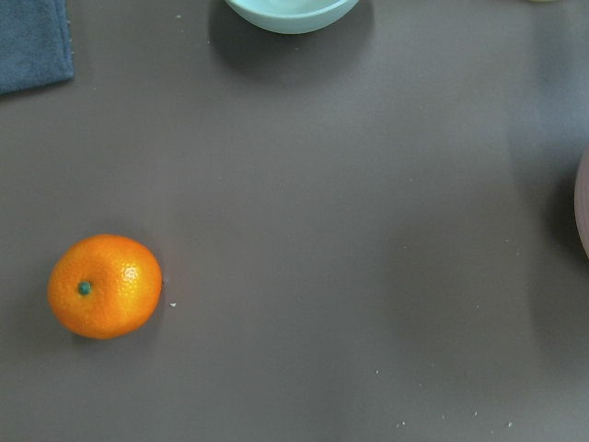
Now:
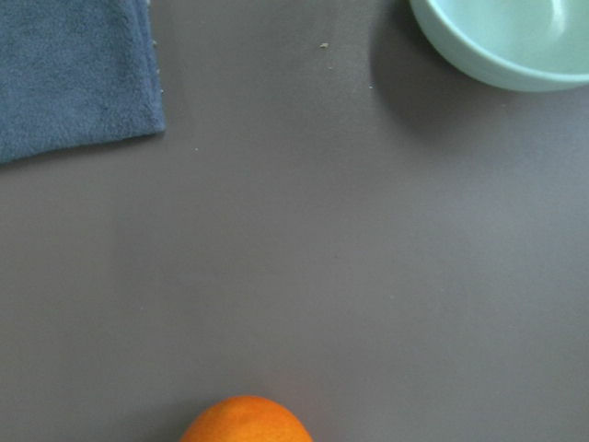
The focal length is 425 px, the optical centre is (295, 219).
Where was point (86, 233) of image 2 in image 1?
[24, 146]
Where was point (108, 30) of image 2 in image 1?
[36, 15]
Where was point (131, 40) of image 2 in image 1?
[50, 19]
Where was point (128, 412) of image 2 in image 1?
[48, 258]
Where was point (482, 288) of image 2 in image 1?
[280, 168]
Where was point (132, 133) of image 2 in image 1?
[51, 78]
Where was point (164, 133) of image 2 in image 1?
[73, 79]
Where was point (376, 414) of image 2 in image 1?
[209, 253]
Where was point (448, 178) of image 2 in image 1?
[258, 98]
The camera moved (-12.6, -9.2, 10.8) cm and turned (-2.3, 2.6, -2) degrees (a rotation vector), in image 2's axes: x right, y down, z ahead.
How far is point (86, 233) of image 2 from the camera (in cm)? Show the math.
Match in image 1: (24, 146)
Lens distortion: small
With the camera's turn undone = (24, 146) rotated by (2.3, -2.6, 2) degrees = (-3, 116)
Shift in y = 116 - 233 = -117 px
Pixels from centre = 116 - 219 = -103 px
Depth = (focal length · move down - pixels from centre · move ahead) / shift = (425 · (-9.2) - (-103) · 10.8) / (-117) = (-3910 - (-1112.4)) / (-117) = -2797.6 / (-117) = 23.9 cm
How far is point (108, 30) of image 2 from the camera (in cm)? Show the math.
Match in image 1: (36, 15)
Lens distortion: small
With the camera's turn undone = (36, 15) rotated by (2.3, -2.6, 2) degrees = (11, -23)
Shift in x = 11 - 108 = -97 px
Pixels from centre = 11 - 295 = -284 px
Depth = (focal length · move right - pixels from centre · move ahead) / shift = (425 · (-12.6) - (-284) · 10.8) / (-97) = (-5355 - (-3067.2)) / (-97) = -2287.8 / (-97) = 23.6 cm
